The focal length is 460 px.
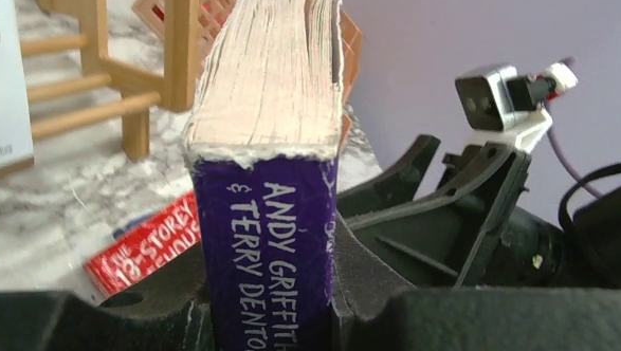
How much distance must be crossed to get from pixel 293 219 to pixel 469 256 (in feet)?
0.67

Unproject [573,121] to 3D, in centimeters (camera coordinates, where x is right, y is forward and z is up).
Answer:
(40.5, 70.1, 8.4)

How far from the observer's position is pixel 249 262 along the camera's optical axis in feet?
0.24

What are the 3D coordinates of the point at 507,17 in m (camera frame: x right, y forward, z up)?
(0.317, 0.725, 0.255)

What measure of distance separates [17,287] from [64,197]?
8.8 centimetres

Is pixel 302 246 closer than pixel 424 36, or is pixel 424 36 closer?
pixel 302 246

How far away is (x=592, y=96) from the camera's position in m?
0.68

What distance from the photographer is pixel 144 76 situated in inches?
17.04

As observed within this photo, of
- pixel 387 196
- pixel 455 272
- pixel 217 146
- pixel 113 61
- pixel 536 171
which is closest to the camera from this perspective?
pixel 217 146

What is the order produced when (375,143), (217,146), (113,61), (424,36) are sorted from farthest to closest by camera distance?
1. (375,143)
2. (424,36)
3. (113,61)
4. (217,146)

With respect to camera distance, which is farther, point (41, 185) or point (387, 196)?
point (41, 185)

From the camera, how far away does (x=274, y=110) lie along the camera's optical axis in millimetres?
68

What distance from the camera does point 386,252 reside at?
9.77 inches

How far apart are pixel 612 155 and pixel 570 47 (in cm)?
17.5

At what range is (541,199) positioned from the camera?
0.75 metres

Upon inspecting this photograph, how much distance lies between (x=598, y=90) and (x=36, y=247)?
74.5 centimetres

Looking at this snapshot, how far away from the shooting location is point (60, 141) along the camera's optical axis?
439 mm

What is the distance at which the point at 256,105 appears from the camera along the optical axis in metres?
0.07

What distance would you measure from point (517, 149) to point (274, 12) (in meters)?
0.22

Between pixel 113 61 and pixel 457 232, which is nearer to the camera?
pixel 457 232

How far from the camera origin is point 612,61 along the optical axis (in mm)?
658

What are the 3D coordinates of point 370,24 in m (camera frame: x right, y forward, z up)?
(0.114, 0.860, 0.287)

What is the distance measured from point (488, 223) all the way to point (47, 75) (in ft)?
1.43
